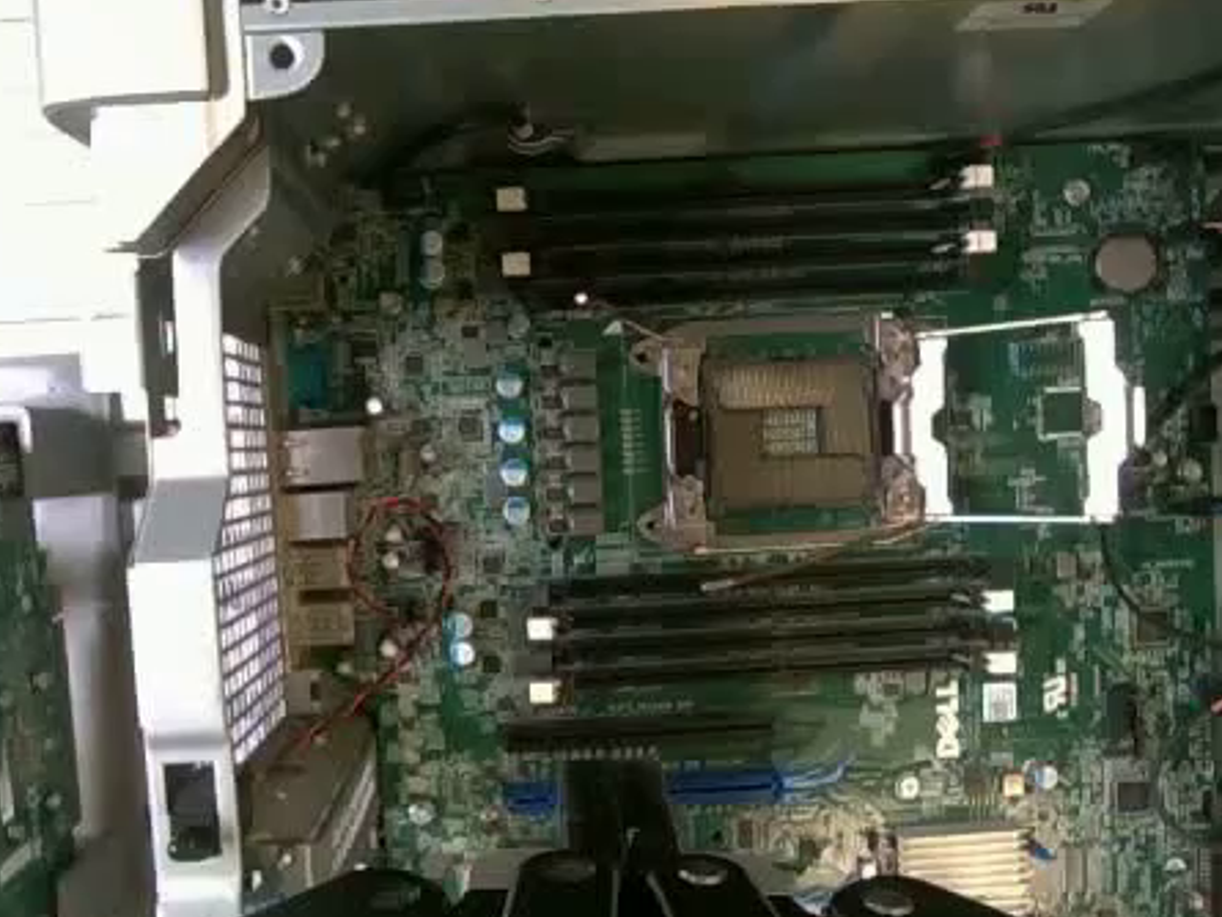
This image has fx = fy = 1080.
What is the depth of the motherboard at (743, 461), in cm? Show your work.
True span ≈ 23.0 cm
Edge pixels: (733, 161), (757, 853)
Apparent span = √((757 - 733)² + (853 - 161)²) = 692 px
Depth = focal length × true span / apparent span = 1080 × 23.0 / 692 = 35.9 cm
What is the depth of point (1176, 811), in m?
0.363
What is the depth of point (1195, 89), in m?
0.303
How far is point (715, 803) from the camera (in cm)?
36.0
